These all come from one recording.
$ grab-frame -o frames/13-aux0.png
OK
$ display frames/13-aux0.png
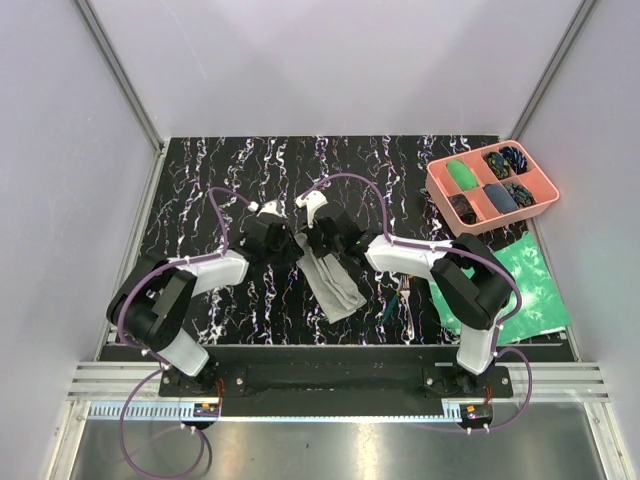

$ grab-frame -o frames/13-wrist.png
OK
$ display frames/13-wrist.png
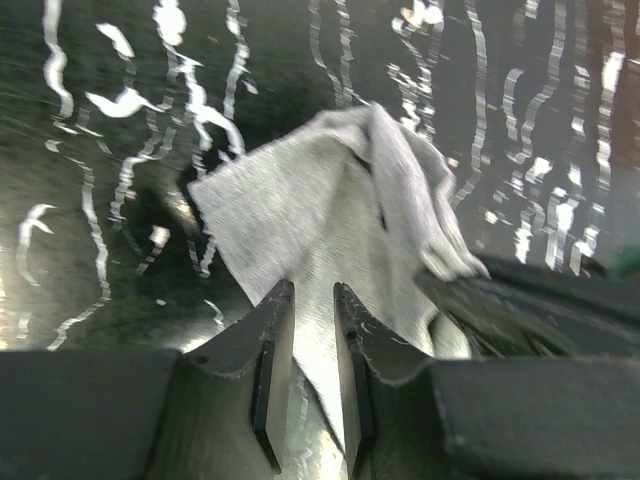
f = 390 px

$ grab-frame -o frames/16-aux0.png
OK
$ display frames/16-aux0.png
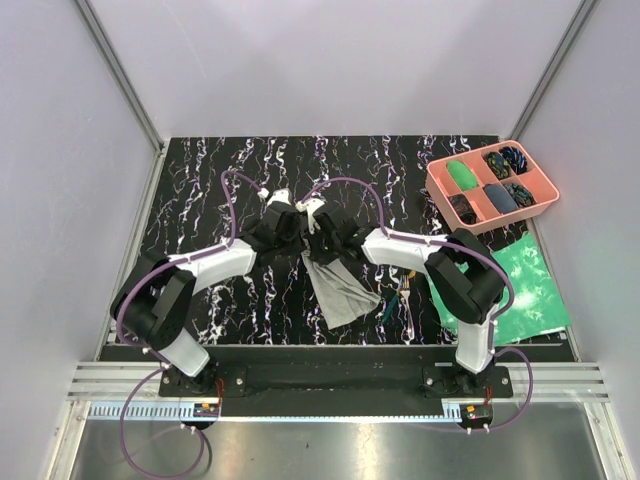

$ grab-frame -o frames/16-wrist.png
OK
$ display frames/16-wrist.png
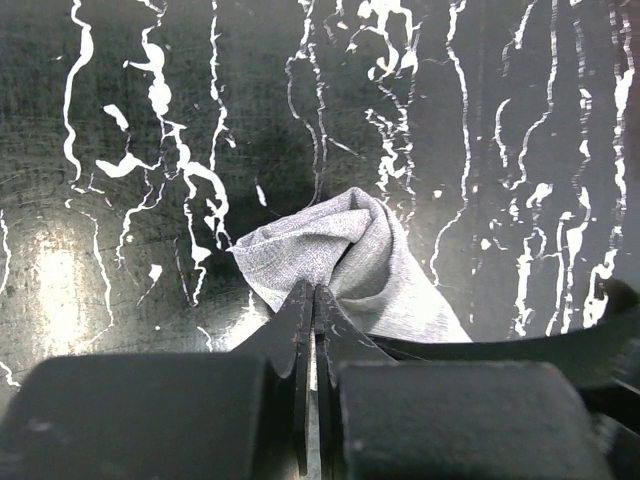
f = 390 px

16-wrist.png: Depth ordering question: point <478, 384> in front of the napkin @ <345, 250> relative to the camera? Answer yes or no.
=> yes
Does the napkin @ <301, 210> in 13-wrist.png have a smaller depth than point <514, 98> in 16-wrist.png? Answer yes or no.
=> yes
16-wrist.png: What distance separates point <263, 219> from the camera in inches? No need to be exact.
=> 7
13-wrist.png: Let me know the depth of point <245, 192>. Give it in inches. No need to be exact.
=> 6
